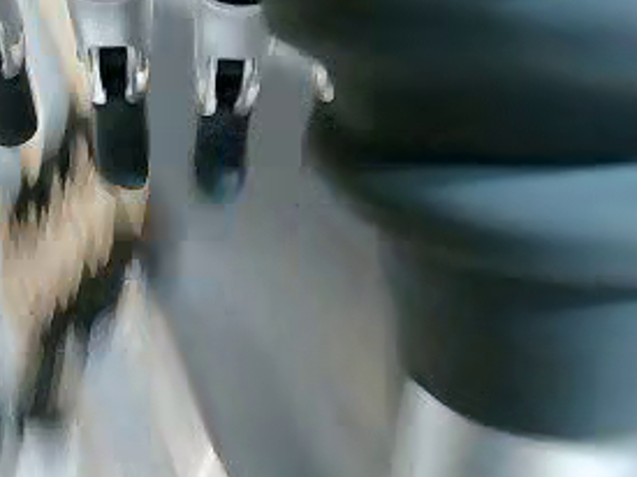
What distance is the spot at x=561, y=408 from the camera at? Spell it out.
Three inches.
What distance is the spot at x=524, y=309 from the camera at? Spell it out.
Three inches.
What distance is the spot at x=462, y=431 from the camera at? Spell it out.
Three inches.
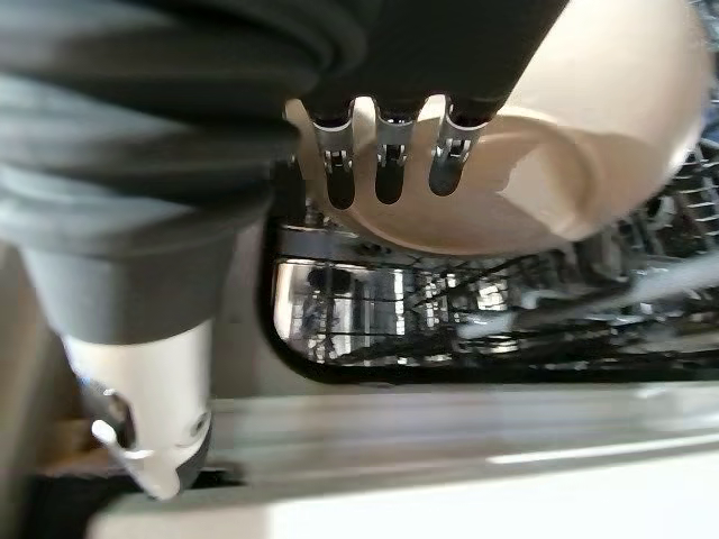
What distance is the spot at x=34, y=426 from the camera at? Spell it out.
Four inches.
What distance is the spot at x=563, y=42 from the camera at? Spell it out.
Five inches.
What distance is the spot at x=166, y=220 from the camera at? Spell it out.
Two inches.
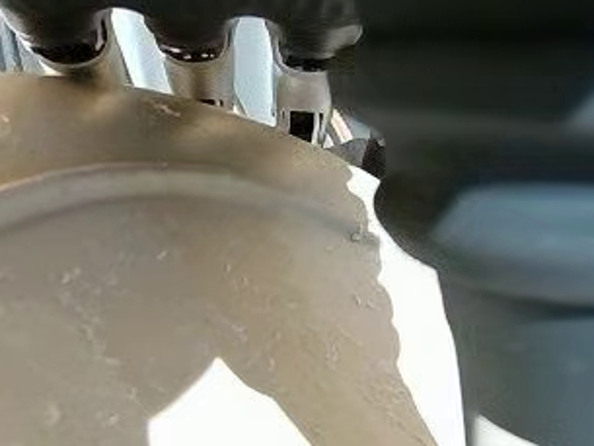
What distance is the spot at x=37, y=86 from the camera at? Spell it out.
Five inches.
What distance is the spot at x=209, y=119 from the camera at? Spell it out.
Five inches.
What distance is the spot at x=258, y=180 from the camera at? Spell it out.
Five inches.
